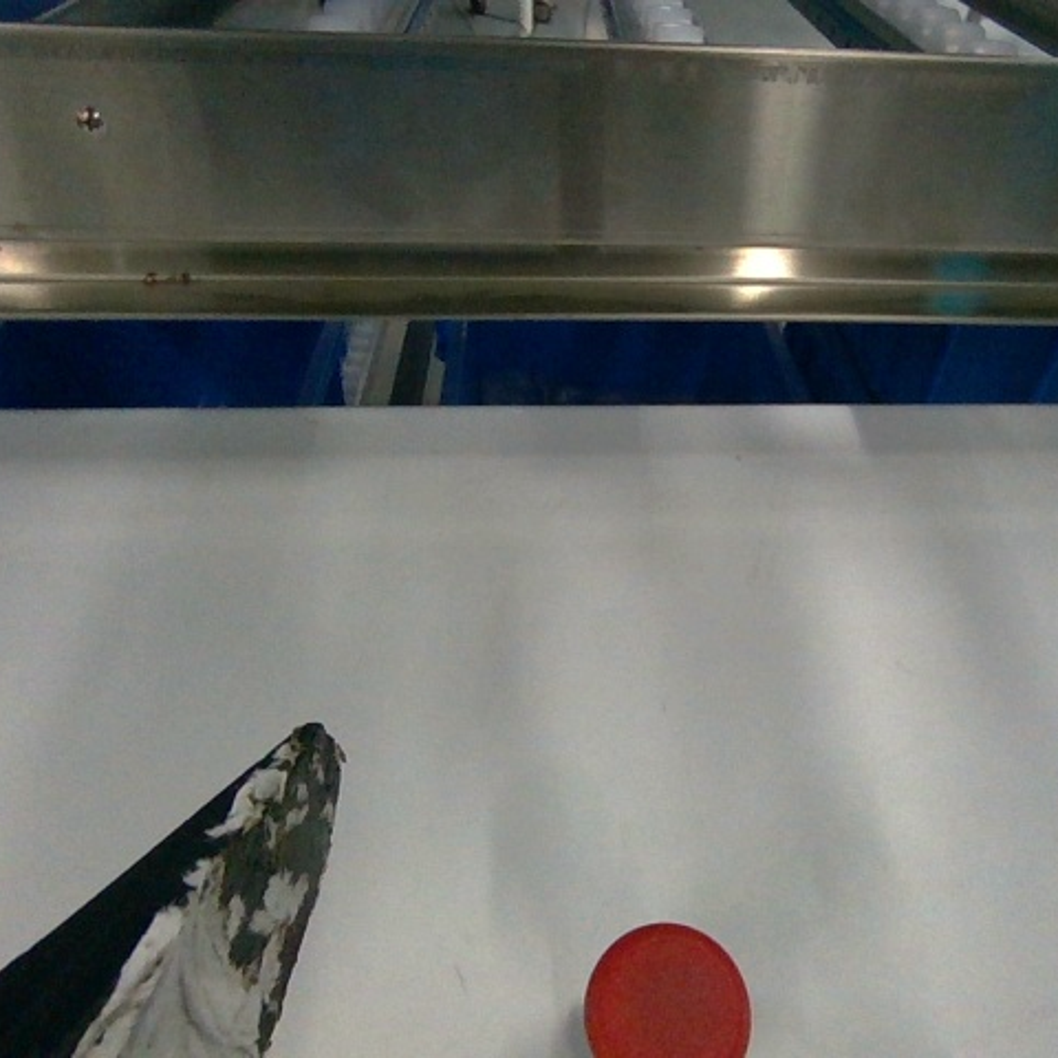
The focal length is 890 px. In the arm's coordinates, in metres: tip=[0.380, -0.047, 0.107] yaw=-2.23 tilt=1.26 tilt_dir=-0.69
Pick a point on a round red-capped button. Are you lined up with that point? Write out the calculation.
Round red-capped button: at (666, 992)
Going straight down, the gripper lands at: (635, 1026)
Gap right in the image ~ 0.007 m
Gap up in the image ~ 0.007 m
Image right, in the arm's axes = (cos(yaw), sin(yaw)) = (cos(-2.23), sin(-2.23)) = (-0.612, -0.790)
Image up, in the arm's axes = (-sin(yaw), cos(yaw)) = (0.790, -0.612)
Move = gap right * image right + gap up * image up = 0.007 * (-0.612, -0.790) + 0.007 * (0.790, -0.612) = (0.001, -0.010) m
New position = tip + move = (0.380, -0.047) + (0.001, -0.010) = (0.381, -0.057) m
Distance to move = sqrt(0.001**2 + (-0.010)**2) = 0.010 m
Lined up (within 0.02 m)? 0.010 < 0.02, so yes
